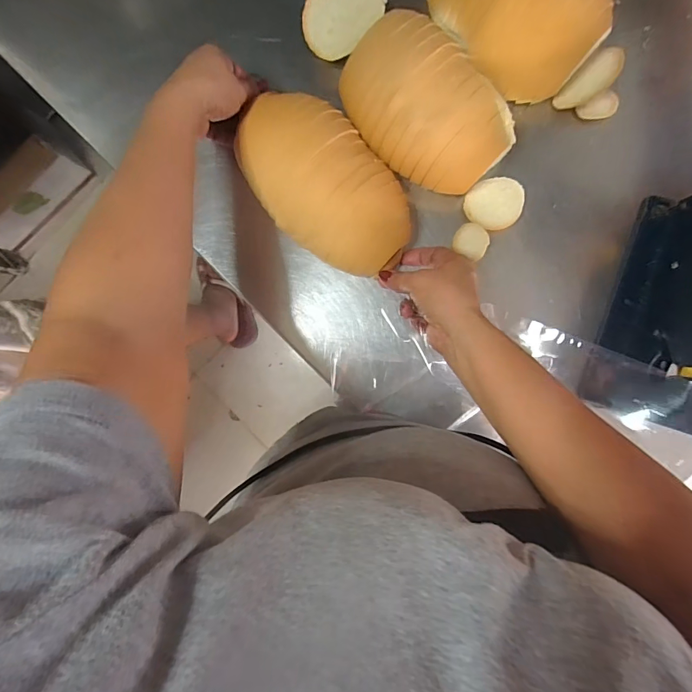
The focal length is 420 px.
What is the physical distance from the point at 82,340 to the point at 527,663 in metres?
0.268

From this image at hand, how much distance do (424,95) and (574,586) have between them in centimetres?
36.7

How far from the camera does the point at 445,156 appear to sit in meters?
0.384

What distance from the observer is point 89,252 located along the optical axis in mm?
256

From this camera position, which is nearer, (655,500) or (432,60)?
(655,500)

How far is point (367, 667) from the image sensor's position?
154 millimetres

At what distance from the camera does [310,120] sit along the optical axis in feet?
1.234

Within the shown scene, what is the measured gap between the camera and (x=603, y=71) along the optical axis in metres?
0.396

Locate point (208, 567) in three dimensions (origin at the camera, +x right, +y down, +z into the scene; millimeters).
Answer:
(-55, 89, 168)

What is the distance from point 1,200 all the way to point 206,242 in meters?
0.887

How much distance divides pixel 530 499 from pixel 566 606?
3.84 inches

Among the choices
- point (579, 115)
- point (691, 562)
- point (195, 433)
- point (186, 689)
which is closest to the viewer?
point (186, 689)

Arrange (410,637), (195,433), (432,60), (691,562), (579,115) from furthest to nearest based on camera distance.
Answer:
(195,433), (579,115), (432,60), (691,562), (410,637)

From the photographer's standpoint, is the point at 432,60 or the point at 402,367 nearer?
the point at 432,60

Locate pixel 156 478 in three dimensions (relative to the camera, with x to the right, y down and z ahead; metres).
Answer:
(-0.090, 0.063, 0.199)

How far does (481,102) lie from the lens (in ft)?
1.213

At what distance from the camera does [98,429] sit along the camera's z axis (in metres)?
0.188

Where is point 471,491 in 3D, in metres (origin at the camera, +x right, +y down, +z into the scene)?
(0.082, 0.095, 0.272)

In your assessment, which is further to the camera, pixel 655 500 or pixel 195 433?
pixel 195 433

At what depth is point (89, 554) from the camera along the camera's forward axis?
0.476 ft

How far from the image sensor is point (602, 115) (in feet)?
1.373

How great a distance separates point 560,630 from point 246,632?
0.125 m

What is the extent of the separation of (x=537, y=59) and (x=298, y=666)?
486 mm
